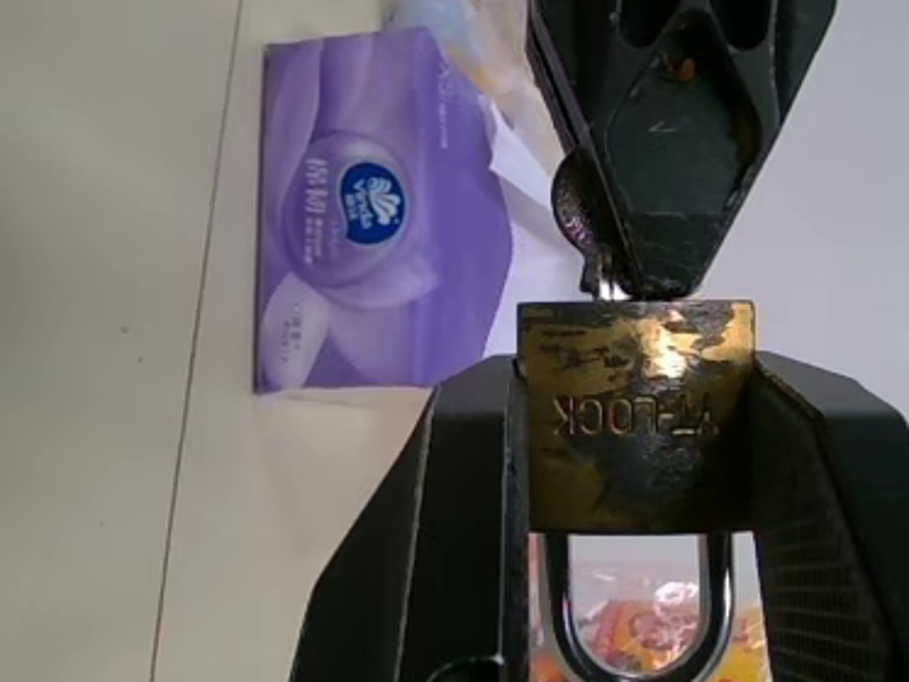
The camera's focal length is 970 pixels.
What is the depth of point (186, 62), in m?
0.31
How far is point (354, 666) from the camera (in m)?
0.06
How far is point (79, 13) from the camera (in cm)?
25.7
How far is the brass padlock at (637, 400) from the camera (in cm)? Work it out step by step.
Actual size ~ 2.3 cm
Endpoints: (636, 304), (640, 533)
Size in the image = sqrt((640 - 636)**2 + (533 - 304)**2) = 229 px
Distance from the camera = focal length * actual size / size in the image = 970 * 2.3 / 229 = 9.7 cm
